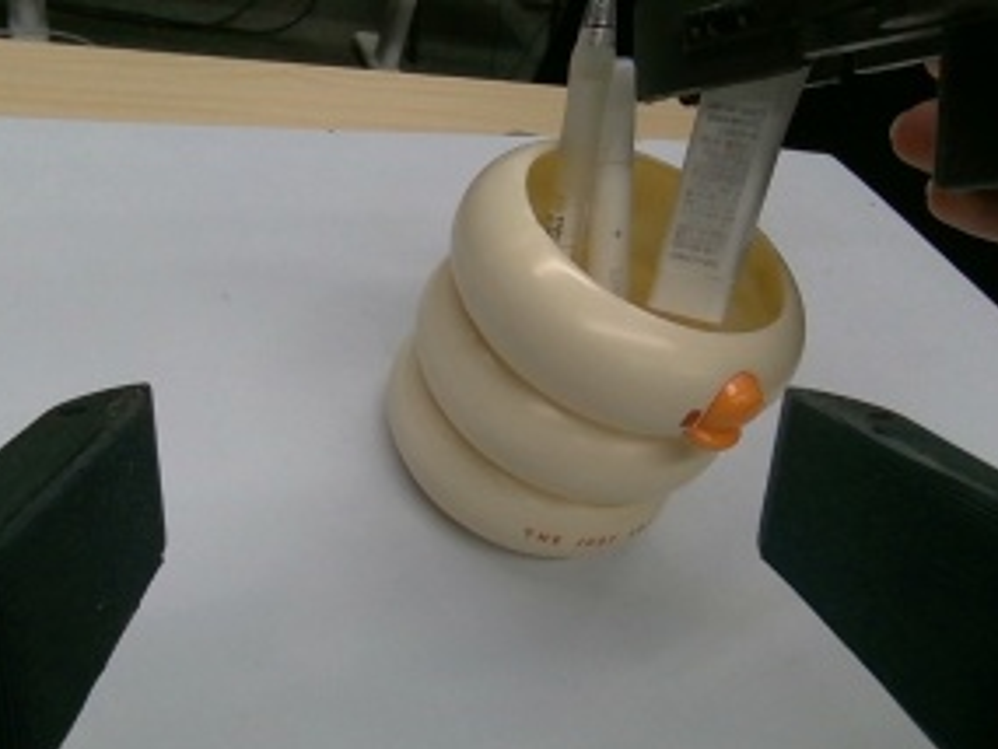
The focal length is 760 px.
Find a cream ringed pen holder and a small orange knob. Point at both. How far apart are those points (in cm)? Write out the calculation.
Cream ringed pen holder: pixel (569, 397), depth ≈ 18.9 cm
Small orange knob: pixel (716, 428), depth ≈ 18.7 cm
Offset in the image plane ≈ 3.7 cm
Depth offset = 18.9 - 18.7 = 0.2 cm
Straight-line distance = √(offset in the image plane² + depth offset²) = √(3.7² + 0.2²) = 3.7 cm
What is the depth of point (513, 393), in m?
0.200
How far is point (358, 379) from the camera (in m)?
0.274
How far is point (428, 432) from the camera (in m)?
0.231
